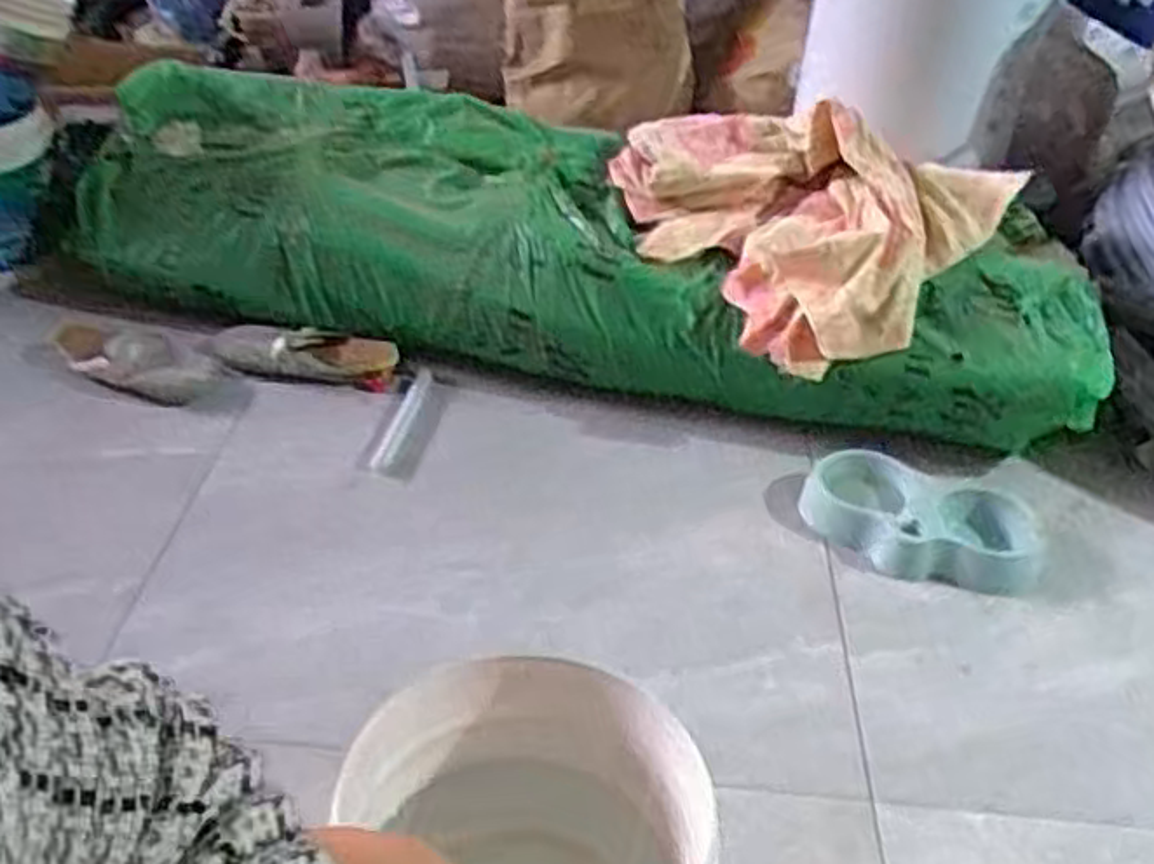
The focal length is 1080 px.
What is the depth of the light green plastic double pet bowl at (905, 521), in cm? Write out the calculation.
Edge pixels: (800, 490), (1043, 562)
True span ~ 31.8 cm
Span in pixels = sqrt((1043 - 800)**2 + (562 - 490)**2) = 253 px
Distance = focal length * true span / span in pixels = 1080 * 31.8 / 253 = 135.7 cm
